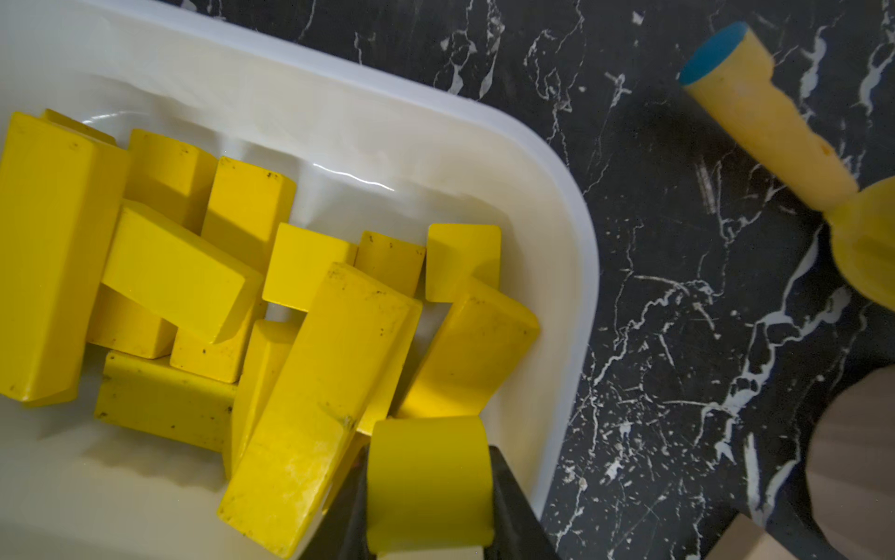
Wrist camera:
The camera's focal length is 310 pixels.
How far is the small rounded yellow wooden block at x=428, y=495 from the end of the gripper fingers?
1.8 centimetres
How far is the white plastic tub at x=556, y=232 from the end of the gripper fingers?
7.8 centimetres
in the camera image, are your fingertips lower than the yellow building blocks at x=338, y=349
yes
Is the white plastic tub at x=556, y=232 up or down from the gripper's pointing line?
up
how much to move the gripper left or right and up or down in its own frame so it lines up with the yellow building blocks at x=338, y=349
3.3 centimetres left, then 2.3 centimetres up
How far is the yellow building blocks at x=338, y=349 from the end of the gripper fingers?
4.5 centimetres
